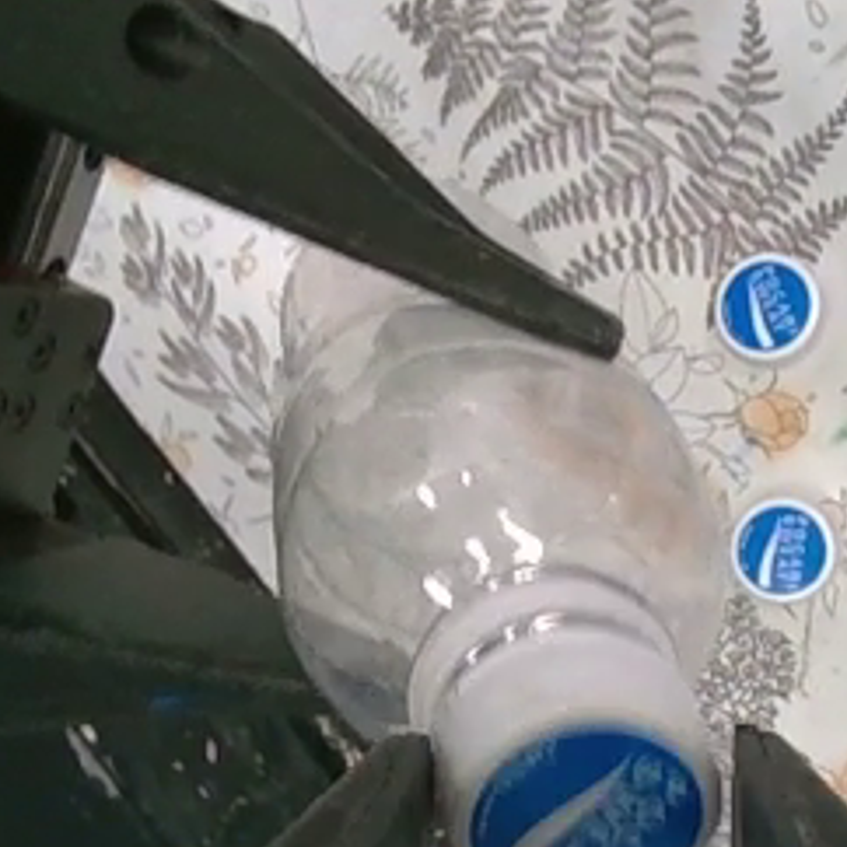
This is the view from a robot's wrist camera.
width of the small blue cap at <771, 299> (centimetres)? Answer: Around 2.8 centimetres, I'd say.
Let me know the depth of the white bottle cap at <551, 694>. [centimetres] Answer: Maybe 13.9 centimetres.
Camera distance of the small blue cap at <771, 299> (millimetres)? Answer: 371 millimetres from the camera.
